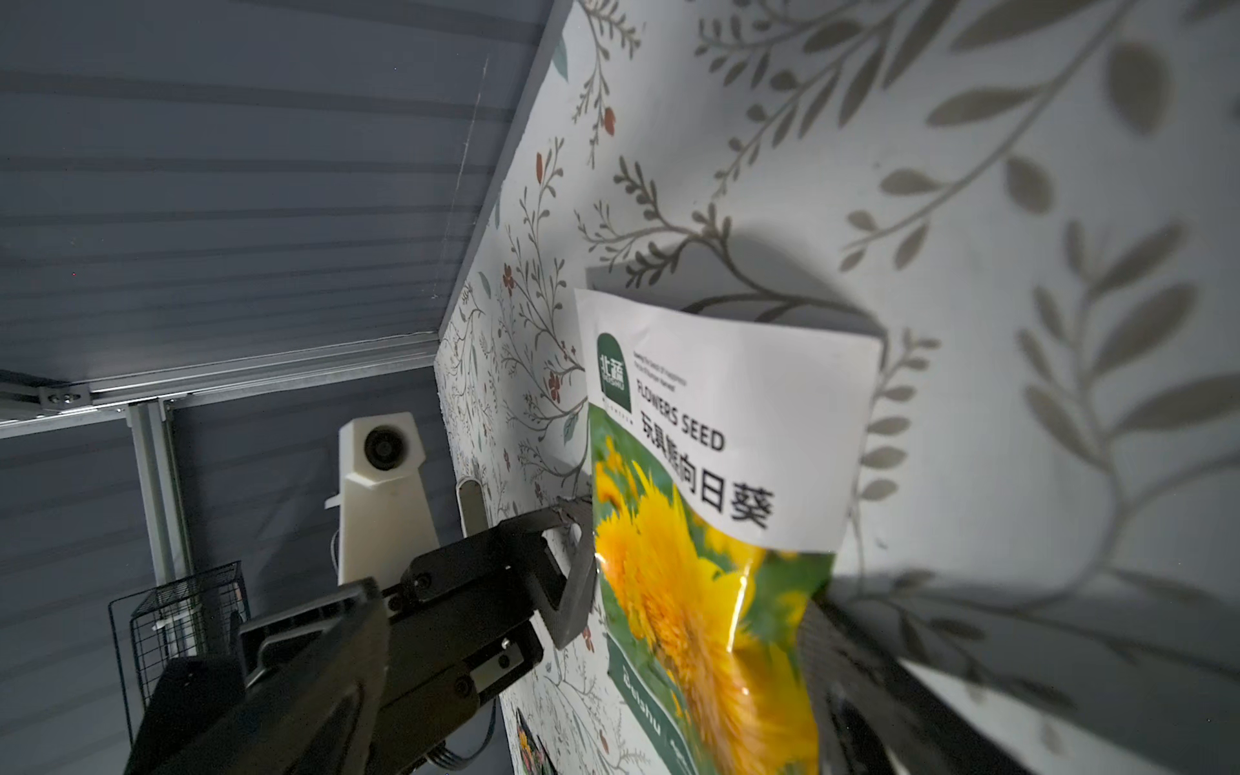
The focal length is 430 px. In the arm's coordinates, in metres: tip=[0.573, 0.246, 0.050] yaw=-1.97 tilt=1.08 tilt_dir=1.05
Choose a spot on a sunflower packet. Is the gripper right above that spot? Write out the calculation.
Sunflower packet: pixel (730, 410)
Spot straight below the gripper: (711, 576)
Error right in the picture ~ 0.000 m
Error up in the picture ~ 0.042 m
Picture right, in the arm's axes = (cos(yaw), sin(yaw)) = (cos(-1.97), sin(-1.97)) = (-0.389, -0.921)
Picture up, in the arm's axes = (-sin(yaw), cos(yaw)) = (0.921, -0.389)
Move = error right * picture right + error up * picture up = 0.000 * (-0.389, -0.921) + 0.042 * (0.921, -0.389) = (0.039, -0.016) m
Goal = tip + move = (0.573, 0.246) + (0.039, -0.016) = (0.612, 0.230) m
Distance to move = sqrt(0.039**2 + (-0.016)**2) = 0.042 m
Lined up (within 0.02 m)? 0.042 >= 0.02, so no
